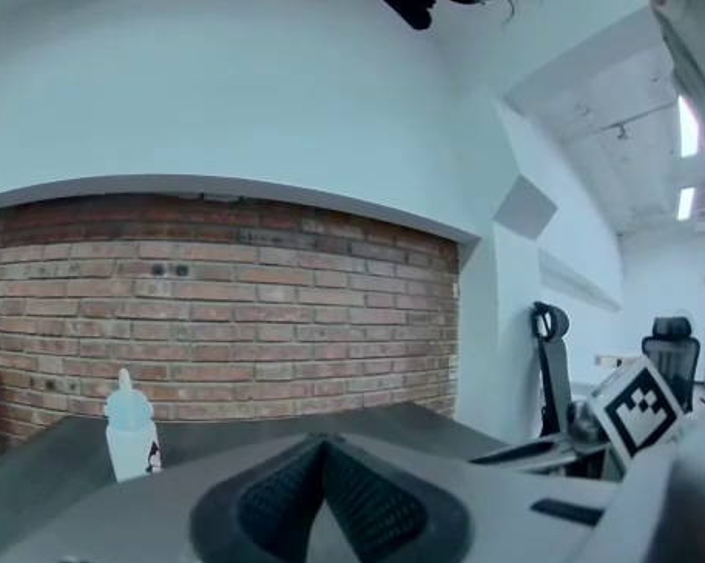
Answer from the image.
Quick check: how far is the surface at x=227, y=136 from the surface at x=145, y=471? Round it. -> 0.77 m
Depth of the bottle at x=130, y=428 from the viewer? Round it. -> 0.21 m
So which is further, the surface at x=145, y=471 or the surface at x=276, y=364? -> the surface at x=276, y=364
